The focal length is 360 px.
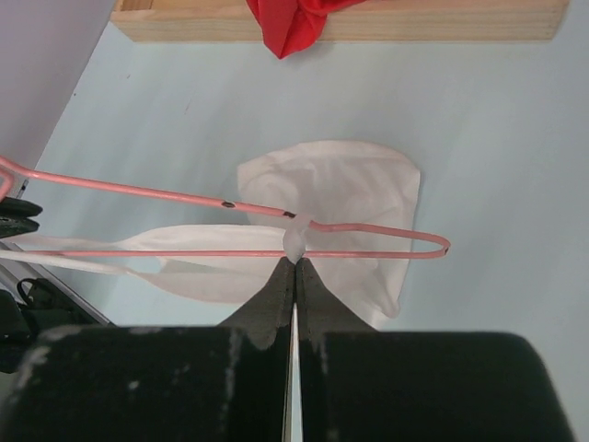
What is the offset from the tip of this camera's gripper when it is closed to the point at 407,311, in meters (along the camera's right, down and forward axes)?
(0.111, 0.072, 0.213)

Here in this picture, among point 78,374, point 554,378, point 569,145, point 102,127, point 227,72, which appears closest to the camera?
point 78,374

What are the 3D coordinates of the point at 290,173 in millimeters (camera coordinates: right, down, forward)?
(-10, -60, 432)

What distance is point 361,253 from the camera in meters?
0.378

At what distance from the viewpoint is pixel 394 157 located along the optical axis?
0.383 metres

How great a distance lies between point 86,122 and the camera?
1.879ft

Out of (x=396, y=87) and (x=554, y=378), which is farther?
(x=396, y=87)

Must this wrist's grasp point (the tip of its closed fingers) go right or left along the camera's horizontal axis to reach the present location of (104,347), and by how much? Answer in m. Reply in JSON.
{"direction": "left", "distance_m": 0.017}

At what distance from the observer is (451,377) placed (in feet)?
0.104

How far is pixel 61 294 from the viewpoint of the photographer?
51.3 cm

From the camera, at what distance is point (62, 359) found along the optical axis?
33mm

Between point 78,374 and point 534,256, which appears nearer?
point 78,374

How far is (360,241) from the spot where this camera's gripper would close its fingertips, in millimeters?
243

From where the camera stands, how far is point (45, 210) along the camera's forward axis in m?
0.570

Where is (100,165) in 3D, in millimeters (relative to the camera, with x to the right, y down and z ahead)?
(-301, -89, 544)

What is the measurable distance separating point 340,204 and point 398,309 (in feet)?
0.417

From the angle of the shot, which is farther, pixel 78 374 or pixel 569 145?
pixel 569 145

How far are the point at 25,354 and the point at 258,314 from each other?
46.2 centimetres

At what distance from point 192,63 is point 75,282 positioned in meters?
0.361

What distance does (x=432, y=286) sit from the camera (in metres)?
0.358

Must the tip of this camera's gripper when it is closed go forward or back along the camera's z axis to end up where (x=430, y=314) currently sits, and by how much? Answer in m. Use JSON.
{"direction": "forward", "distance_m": 0.205}

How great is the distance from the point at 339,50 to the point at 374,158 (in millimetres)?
155

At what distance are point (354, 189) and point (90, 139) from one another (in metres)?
0.434

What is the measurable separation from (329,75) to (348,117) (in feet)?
0.205

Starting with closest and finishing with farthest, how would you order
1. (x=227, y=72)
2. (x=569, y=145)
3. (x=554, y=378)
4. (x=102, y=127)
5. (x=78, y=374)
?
(x=78, y=374) < (x=554, y=378) < (x=569, y=145) < (x=227, y=72) < (x=102, y=127)

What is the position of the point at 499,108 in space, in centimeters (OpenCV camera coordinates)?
(20.6, -11.9, 36.7)

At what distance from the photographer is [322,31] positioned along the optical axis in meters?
0.430
